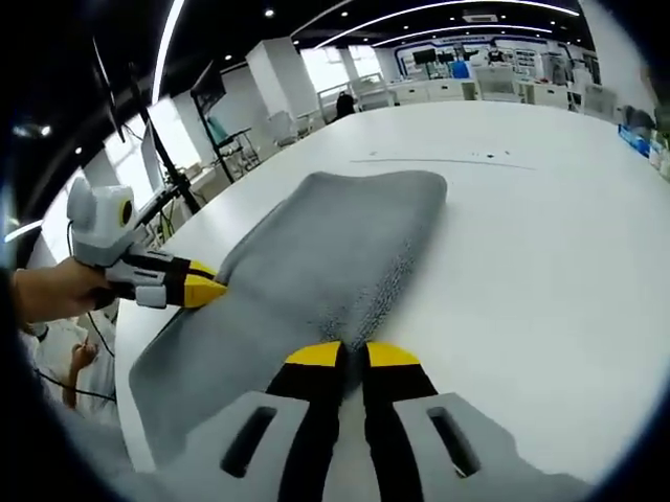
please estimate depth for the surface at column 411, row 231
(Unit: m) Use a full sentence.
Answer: The camera is separated from the surface at column 411, row 231 by 0.154 metres.
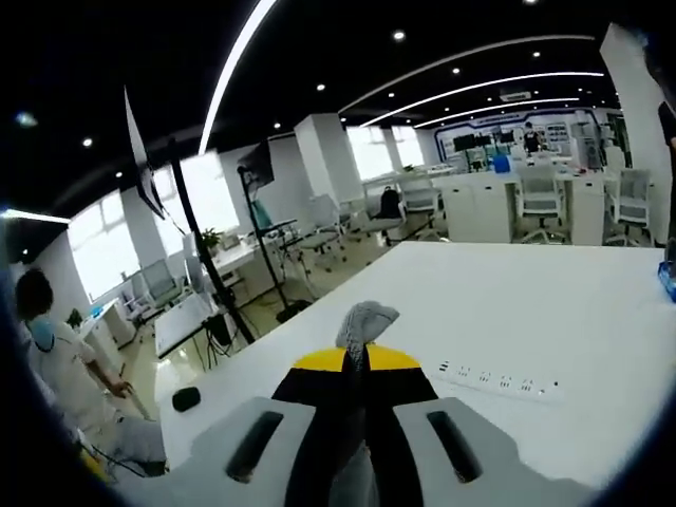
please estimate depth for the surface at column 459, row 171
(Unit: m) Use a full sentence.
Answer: The camera is separated from the surface at column 459, row 171 by 5.002 metres.
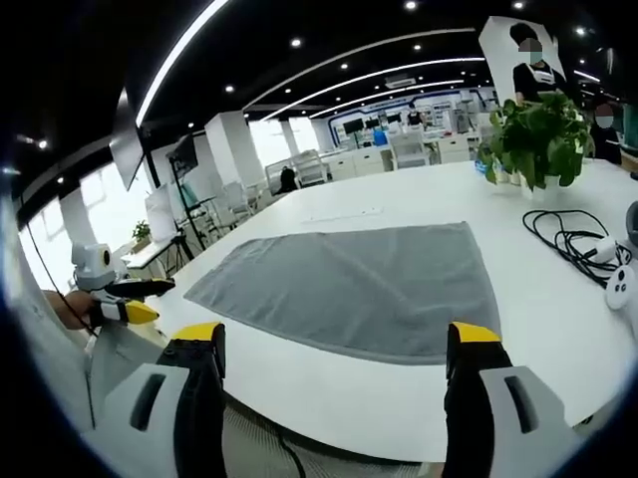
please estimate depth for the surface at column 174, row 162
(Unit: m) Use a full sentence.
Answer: The camera is separated from the surface at column 174, row 162 by 1.705 metres.
